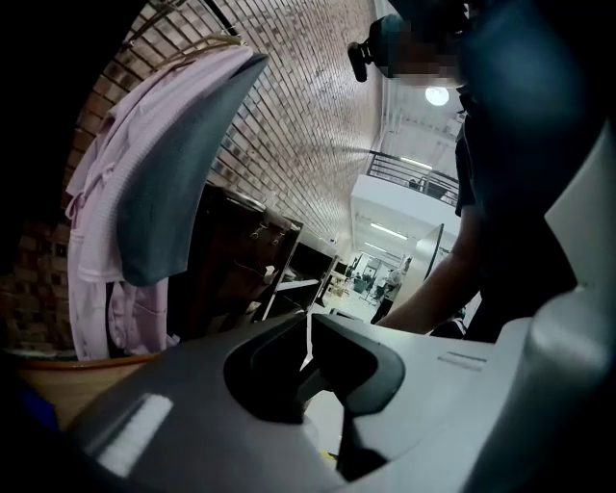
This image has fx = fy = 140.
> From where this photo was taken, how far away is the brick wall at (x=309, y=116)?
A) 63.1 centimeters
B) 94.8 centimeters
B)
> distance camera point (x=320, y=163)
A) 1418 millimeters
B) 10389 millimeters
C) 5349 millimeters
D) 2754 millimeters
A)
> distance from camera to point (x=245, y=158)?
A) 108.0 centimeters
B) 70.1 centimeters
B)
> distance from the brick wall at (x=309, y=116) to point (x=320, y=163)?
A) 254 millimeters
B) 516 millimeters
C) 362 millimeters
B)
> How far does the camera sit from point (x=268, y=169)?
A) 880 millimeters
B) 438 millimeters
A)
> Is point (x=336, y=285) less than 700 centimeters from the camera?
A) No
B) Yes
B)
